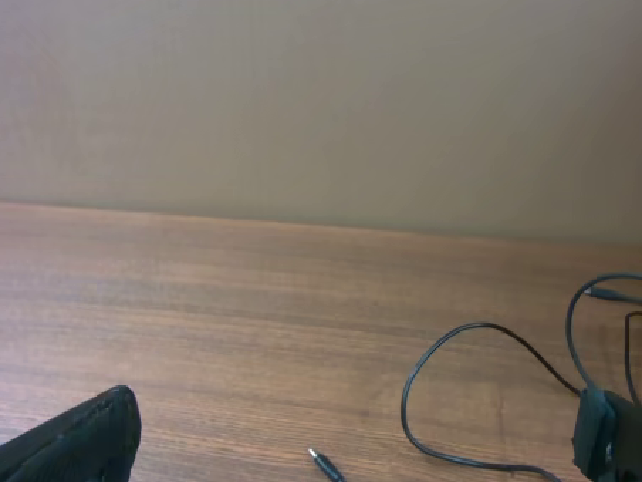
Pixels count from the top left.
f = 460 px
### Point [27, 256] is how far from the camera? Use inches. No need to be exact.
About 23 inches.

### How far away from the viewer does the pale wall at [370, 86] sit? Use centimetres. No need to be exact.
The depth is 57 centimetres.

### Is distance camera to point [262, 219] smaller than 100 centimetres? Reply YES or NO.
YES

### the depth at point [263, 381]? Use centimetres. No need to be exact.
37 centimetres from the camera.

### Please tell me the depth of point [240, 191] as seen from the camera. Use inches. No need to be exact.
That's 26 inches.

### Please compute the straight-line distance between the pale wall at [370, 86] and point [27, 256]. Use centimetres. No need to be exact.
approx 46 centimetres

